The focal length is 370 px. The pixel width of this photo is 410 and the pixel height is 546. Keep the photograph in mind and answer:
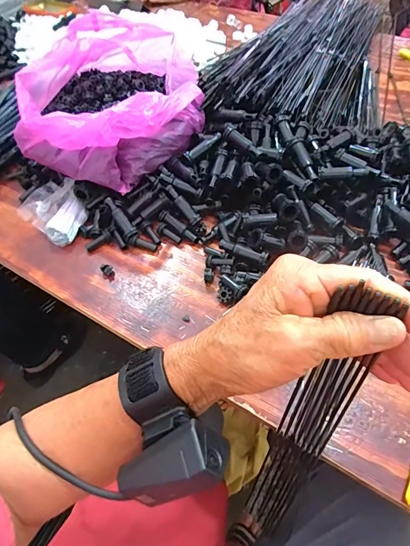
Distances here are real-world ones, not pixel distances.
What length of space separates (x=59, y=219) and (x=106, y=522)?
0.393 meters

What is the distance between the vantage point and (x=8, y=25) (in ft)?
2.941

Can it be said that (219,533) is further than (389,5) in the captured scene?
No

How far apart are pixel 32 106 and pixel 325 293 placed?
463mm

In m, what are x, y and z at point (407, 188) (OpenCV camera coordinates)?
(0.266, -0.111, 0.480)

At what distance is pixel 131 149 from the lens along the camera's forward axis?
50.6 centimetres

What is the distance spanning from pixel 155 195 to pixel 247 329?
0.349m

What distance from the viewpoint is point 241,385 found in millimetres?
212

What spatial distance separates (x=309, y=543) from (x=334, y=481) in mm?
81

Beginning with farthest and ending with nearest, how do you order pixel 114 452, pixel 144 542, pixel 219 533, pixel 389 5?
pixel 389 5
pixel 219 533
pixel 144 542
pixel 114 452

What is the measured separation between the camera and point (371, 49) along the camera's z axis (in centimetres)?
77.6

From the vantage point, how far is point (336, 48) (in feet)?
2.272

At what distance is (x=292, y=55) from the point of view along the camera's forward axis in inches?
25.14

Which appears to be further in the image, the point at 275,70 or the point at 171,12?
the point at 171,12

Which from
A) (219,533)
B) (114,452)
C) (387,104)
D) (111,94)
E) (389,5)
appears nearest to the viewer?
(114,452)

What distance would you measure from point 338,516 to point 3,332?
0.894 metres

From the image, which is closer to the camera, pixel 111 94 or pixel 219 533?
pixel 219 533

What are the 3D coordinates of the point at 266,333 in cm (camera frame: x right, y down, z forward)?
(3.3, 3.3, 19.9)

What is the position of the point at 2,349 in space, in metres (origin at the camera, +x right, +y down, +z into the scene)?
(-0.554, 0.208, 1.002)

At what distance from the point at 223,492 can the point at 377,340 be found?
466mm

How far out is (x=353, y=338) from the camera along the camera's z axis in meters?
0.196

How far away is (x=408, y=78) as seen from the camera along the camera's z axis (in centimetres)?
71.1

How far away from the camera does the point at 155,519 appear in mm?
457
